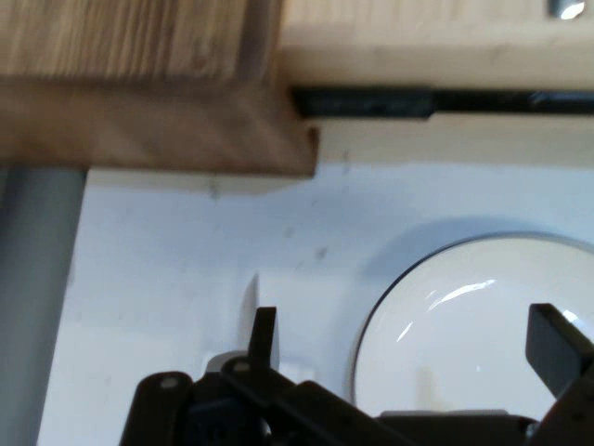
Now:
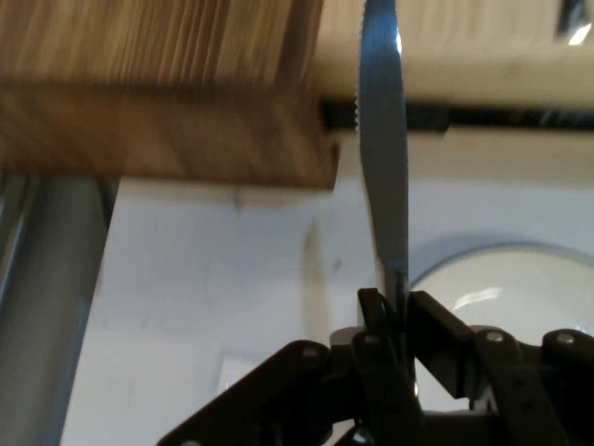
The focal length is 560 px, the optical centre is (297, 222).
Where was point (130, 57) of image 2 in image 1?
[75, 48]
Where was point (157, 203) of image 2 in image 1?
[128, 192]
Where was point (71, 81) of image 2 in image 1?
[13, 77]
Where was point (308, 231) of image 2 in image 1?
[287, 222]
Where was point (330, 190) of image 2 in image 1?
[312, 175]
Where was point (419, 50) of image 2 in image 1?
[395, 31]
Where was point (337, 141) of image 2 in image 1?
[315, 126]
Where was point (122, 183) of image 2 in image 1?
[91, 173]
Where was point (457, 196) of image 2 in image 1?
[443, 181]
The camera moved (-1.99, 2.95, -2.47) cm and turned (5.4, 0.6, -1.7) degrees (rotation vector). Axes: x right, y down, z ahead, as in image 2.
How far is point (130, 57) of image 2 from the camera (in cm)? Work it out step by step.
Same point in image 1: (75, 48)
Lens distortion: small
Without the rotation = (75, 48) rotated by (-5.4, -0.6, 1.7) degrees = (78, 97)
Shift in x = 78 − 130 = -52 px
Pixels from centre = 78 − 297 = -219 px
Depth = (focal length × move right − pixels from centre × move ahead) / shift = (560 × (-1.99) − (-219) × (-2.47)) / (-52) = (-1114.4 − 540.93) / (-52) = -1655.33 / (-52) = 31.8 cm
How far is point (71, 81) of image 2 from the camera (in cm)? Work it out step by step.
Same point in image 1: (13, 77)
Lens distortion: small
Without the rotation = (13, 77) rotated by (-5.4, -0.6, 1.7) degrees = (15, 123)
Shift in x = 15 − 71 = -56 px
Pixels from centre = 15 − 297 = -282 px
Depth = (focal length × move right − pixels from centre × move ahead) / shift = (560 × (-1.99) − (-282) × (-2.47)) / (-56) = (-1114.4 − 696.54) / (-56) = -1810.94 / (-56) = 32.3 cm
